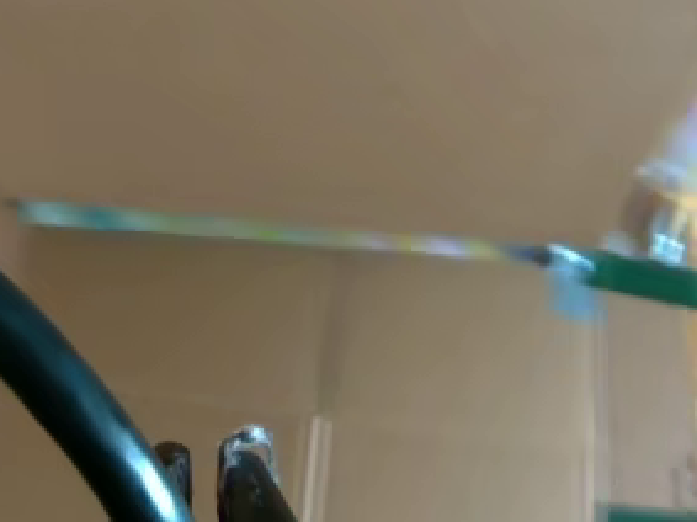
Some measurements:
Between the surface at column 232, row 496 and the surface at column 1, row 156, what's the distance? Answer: around 93.3 centimeters
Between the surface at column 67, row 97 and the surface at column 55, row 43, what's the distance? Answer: around 10.3 centimeters
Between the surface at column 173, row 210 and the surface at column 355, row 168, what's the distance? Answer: around 30.4 centimeters
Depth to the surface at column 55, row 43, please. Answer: around 65.3 centimeters
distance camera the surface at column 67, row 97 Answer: around 75.0 centimeters
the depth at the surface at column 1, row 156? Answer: around 90.7 centimeters
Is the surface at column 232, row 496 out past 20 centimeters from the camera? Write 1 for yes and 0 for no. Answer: 0
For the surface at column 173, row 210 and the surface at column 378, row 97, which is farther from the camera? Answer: the surface at column 173, row 210
